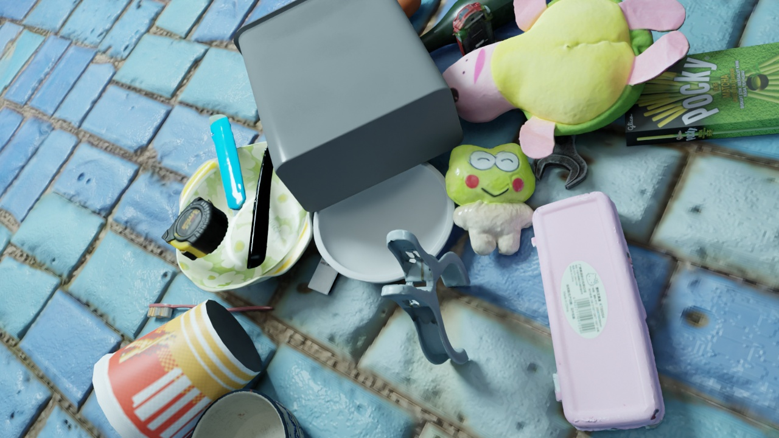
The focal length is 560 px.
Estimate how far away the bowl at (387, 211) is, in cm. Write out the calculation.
Edges: (324, 260), (452, 201)
True size across the line of sight ≈ 14.9 cm
Size in the image = √((452 − 324)² + (260 − 201)²) = 141 px
Depth = focal length × true size ÷ size in the image = 560 × 14.9 ÷ 141 = 59.2 cm
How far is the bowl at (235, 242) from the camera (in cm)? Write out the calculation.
Edges: (245, 145), (245, 287)
True size across the line of sight ≈ 16.8 cm
Size in the image = 287 − 145 = 142 px
Depth = focal length × true size ÷ size in the image = 560 × 16.8 ÷ 142 = 66.3 cm
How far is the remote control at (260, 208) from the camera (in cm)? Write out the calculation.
Edges: (268, 149), (255, 267)
True size across the line of sight ≈ 13.0 cm
Size in the image = √((268 − 255)² + (267 − 149)²) = 119 px
Depth = focal length × true size ÷ size in the image = 560 × 13.0 ÷ 119 = 61.2 cm
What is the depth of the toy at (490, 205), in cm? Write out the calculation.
Edges: (505, 143), (505, 255)
True size across the line of sight ≈ 11.0 cm
Size in the image = 255 − 143 = 112 px
Depth = focal length × true size ÷ size in the image = 560 × 11.0 ÷ 112 = 55.0 cm
